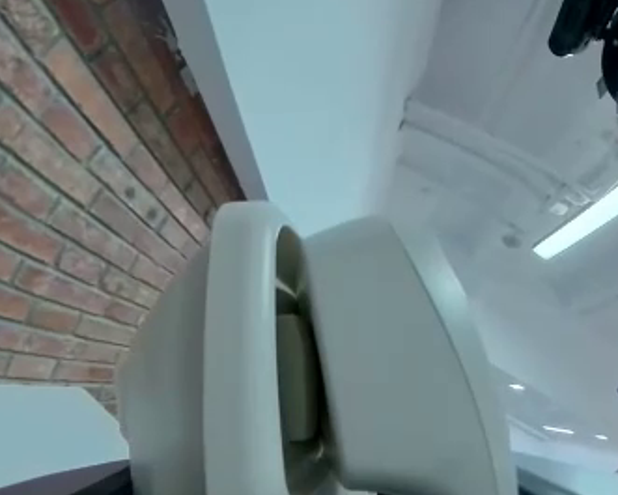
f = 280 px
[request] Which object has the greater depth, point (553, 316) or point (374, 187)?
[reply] Point (553, 316)
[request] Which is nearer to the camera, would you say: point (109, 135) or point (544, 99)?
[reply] Point (109, 135)
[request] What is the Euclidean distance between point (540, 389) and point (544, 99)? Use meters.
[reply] 3.02 meters
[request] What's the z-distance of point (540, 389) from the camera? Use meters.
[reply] 2.46 meters
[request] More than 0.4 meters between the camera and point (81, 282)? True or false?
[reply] True
